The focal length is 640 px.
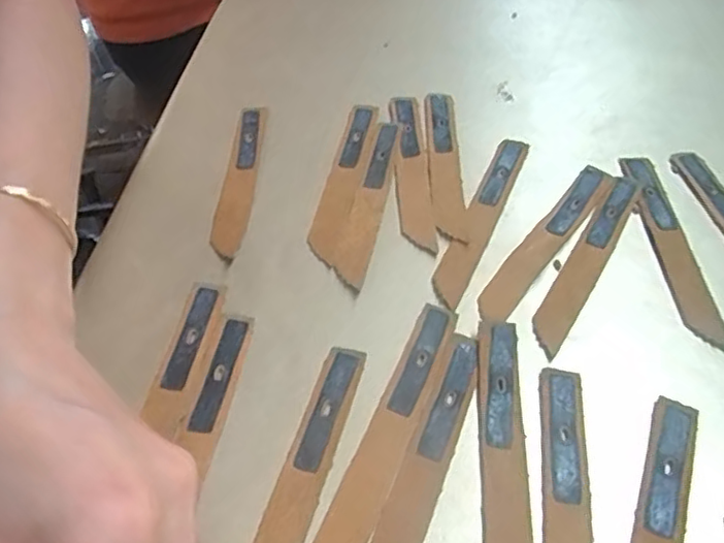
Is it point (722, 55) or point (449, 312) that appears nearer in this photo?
point (449, 312)

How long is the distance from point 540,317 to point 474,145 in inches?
4.85

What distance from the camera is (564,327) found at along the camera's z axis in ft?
0.935

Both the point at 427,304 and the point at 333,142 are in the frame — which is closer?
the point at 427,304

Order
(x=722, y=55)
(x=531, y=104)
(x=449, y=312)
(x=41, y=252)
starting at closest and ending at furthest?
(x=41, y=252)
(x=449, y=312)
(x=531, y=104)
(x=722, y=55)

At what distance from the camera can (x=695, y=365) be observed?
27.5 centimetres

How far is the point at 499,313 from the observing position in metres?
0.289

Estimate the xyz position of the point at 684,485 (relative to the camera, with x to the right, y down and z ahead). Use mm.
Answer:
(121, 81, 239)

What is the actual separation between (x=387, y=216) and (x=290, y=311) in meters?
0.076

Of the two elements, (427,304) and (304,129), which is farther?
(304,129)

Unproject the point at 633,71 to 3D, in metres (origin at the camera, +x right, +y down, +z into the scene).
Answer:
(0.176, -0.130, 0.413)

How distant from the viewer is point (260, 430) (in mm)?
255

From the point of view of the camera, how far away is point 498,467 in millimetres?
245

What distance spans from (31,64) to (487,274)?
22.6cm

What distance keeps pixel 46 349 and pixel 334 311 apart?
5.11 inches

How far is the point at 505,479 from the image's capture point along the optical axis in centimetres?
24.1

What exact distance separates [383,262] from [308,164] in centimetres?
8.6

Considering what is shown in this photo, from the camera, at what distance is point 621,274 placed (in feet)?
0.998

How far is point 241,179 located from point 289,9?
0.616ft

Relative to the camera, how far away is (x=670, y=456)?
24.4cm

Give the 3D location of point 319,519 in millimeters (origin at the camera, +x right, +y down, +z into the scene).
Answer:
(-16, 90, 231)

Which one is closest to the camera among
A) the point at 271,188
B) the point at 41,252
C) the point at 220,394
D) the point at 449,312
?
the point at 41,252

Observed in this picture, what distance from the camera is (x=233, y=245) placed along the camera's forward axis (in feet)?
1.039
